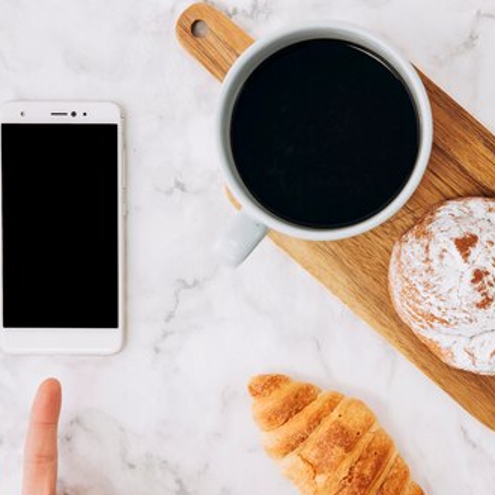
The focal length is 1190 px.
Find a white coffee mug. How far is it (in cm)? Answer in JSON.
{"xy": [252, 209], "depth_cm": 59.6}
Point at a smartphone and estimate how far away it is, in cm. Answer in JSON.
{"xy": [60, 226], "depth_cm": 70.7}
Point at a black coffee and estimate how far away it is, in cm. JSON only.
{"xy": [324, 134], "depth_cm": 60.8}
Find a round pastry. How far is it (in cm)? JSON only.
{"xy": [480, 285], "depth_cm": 63.9}
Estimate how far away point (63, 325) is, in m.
0.71
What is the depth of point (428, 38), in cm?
69.8
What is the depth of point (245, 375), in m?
0.72
